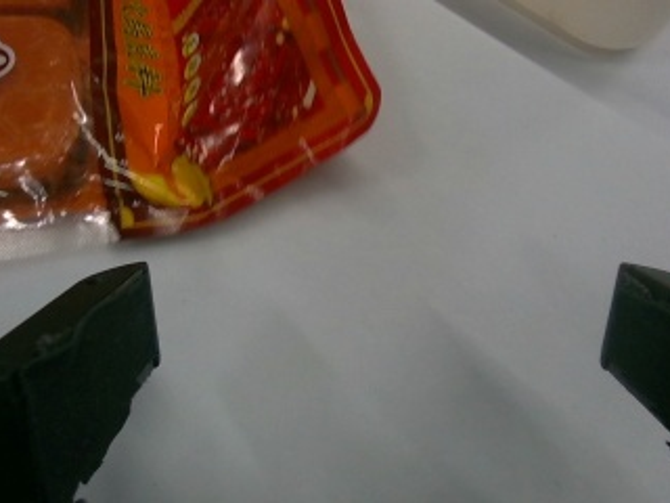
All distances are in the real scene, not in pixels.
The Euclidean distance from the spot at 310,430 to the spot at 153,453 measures 38 mm.
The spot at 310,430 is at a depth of 113 mm.
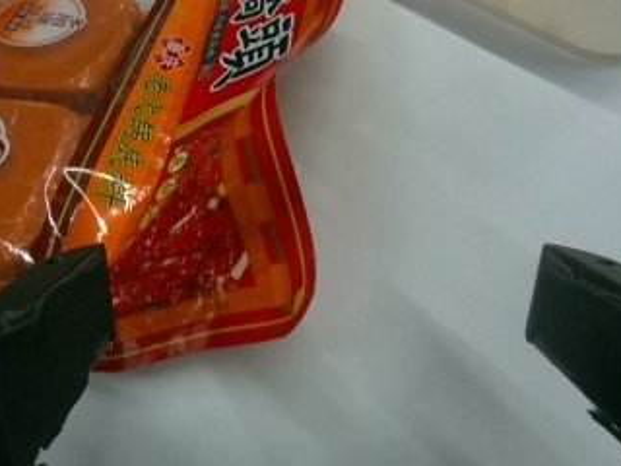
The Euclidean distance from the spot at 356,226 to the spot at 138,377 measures 81 mm.
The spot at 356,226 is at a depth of 142 mm.
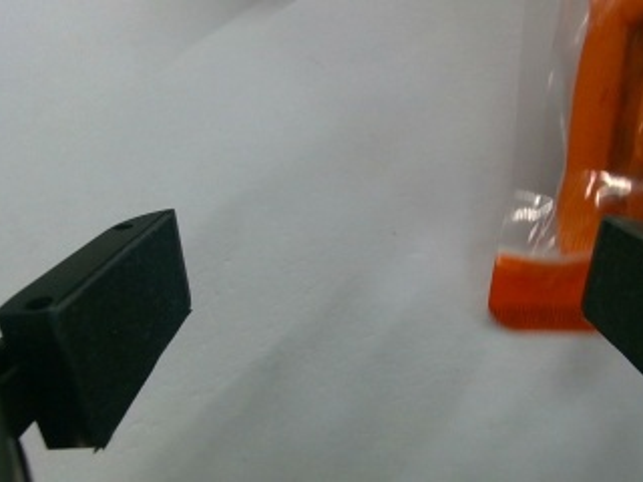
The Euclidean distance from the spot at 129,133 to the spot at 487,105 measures 143 mm.
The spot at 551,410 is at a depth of 111 mm.
